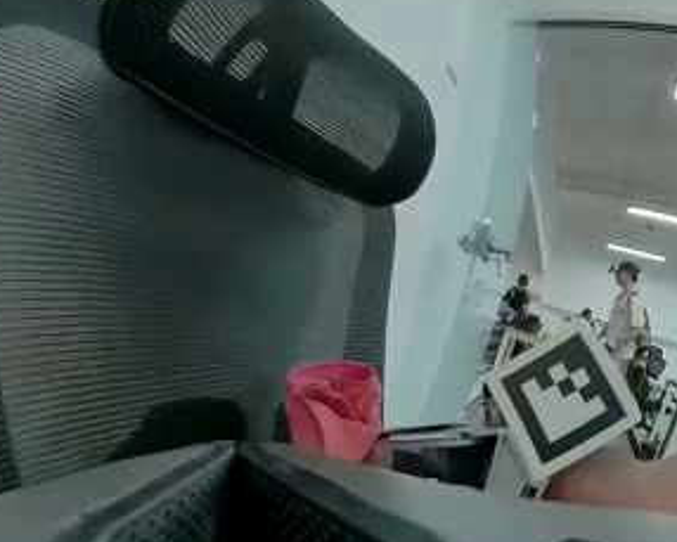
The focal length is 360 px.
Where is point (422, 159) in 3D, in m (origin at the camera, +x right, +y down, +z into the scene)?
(0.094, -0.119, 0.391)

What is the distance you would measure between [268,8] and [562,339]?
289mm

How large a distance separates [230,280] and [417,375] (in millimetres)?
782

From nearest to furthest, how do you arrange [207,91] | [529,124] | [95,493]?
[95,493] < [207,91] < [529,124]

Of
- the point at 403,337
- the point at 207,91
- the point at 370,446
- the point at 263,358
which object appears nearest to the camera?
the point at 207,91

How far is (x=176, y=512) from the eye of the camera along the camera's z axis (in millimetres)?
70

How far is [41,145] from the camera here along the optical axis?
148 mm

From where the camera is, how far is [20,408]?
0.130m

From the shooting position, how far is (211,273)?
254 mm

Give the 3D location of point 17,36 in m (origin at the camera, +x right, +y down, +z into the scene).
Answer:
(-0.176, -0.143, 0.130)

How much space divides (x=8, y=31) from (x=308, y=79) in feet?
0.760

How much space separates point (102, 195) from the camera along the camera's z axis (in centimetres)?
18.2

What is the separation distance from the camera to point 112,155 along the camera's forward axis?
0.186m

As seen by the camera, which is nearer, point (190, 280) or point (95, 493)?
point (95, 493)

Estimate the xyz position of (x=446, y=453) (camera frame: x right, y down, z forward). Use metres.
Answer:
(0.071, 0.112, 0.215)

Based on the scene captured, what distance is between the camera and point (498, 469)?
0.614ft

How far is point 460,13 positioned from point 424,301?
0.805 meters

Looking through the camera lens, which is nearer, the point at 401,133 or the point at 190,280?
the point at 190,280

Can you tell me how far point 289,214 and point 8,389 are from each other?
0.263m

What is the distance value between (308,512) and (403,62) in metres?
0.772

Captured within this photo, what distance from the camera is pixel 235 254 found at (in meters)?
0.275

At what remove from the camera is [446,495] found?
78mm

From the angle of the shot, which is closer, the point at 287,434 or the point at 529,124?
the point at 287,434
